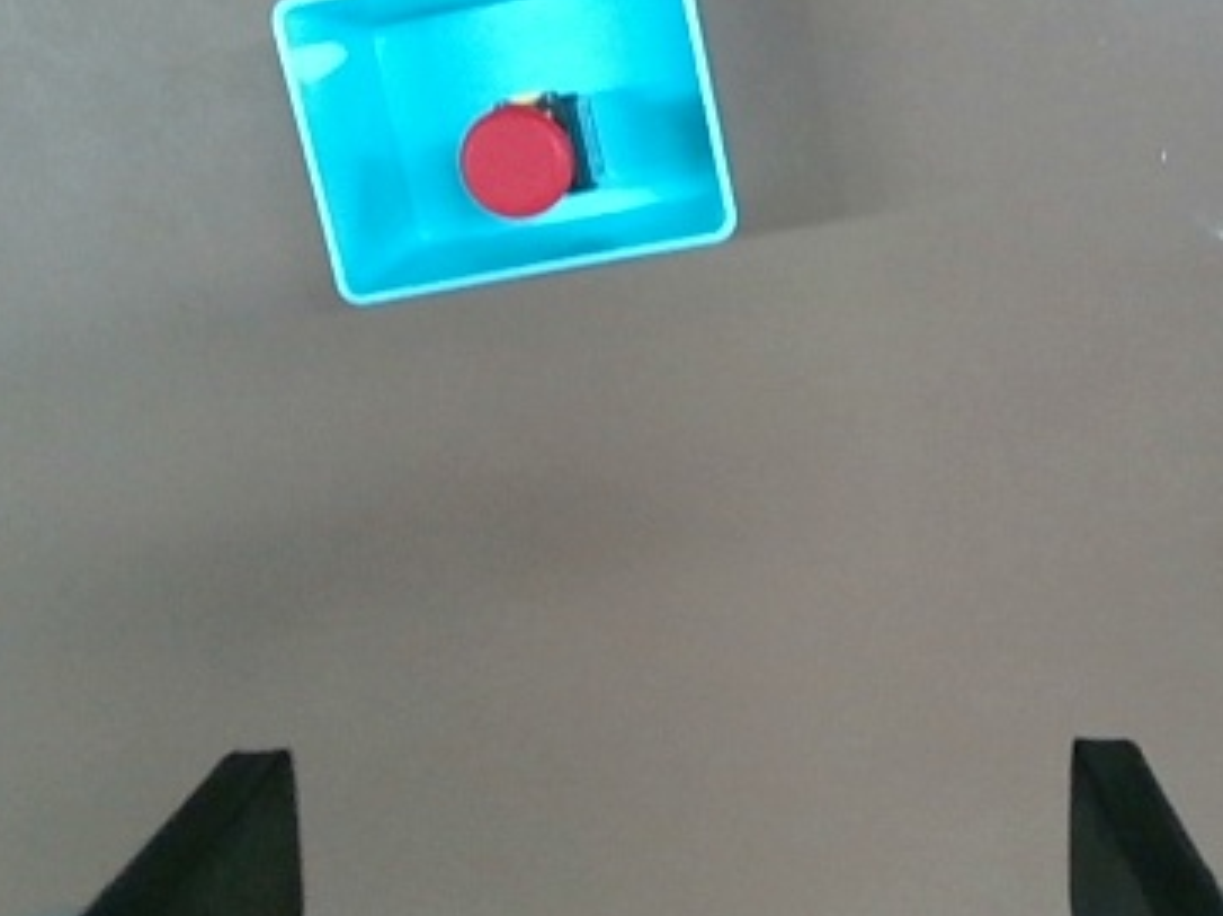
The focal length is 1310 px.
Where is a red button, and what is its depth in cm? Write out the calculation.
Position in the image: (518, 157)
Edge pixels: (473, 197), (560, 127)
Apparent span = sqrt((560 - 473)**2 + (197 - 127)**2) = 112 px
Physical span ~ 3.8 cm
Distance from the camera = focal length * physical span / apparent span = 1310 * 3.8 / 112 = 44.4 cm
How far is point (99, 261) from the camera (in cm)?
54.0
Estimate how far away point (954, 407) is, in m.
0.537
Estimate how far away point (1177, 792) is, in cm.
56.4
